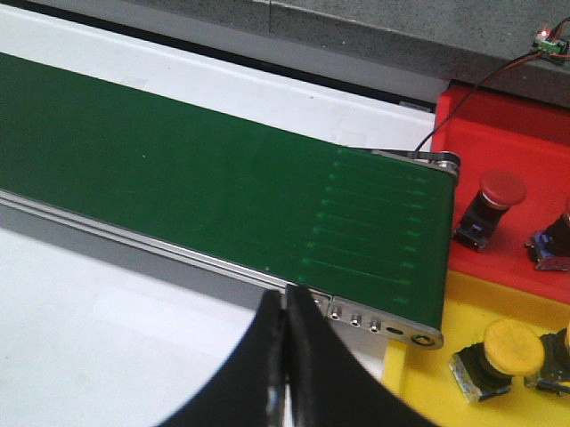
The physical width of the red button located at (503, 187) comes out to 3.7 centimeters.
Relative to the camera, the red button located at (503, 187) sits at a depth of 36.9 centimeters.
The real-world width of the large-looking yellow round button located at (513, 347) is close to 3.7 centimeters.
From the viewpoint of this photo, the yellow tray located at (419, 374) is 34.8 centimeters away.
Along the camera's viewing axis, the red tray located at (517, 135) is 51.8 centimeters out.
